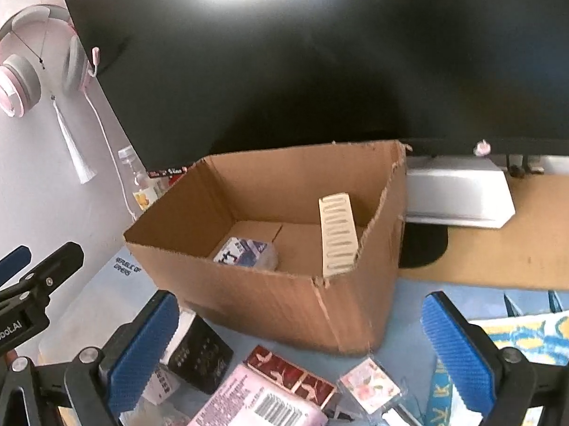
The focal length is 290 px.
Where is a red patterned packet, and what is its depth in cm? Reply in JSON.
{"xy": [290, 374], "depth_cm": 17.9}
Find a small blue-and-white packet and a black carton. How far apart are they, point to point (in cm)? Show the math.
Small blue-and-white packet: at (245, 253), depth ≈ 28.0 cm
Black carton: at (203, 356), depth ≈ 18.9 cm
Offset in the image plane ≈ 7.0 cm
Depth offset = 28.0 − 18.9 = 9.1 cm
Straight-line distance = √(offset in the image plane² + depth offset²) = √(7.0² + 9.1²) = 11.5 cm
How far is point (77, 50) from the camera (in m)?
0.281
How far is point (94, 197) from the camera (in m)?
0.409
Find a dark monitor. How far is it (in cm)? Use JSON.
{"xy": [348, 54], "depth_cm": 20.9}
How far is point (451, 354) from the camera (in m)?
0.075
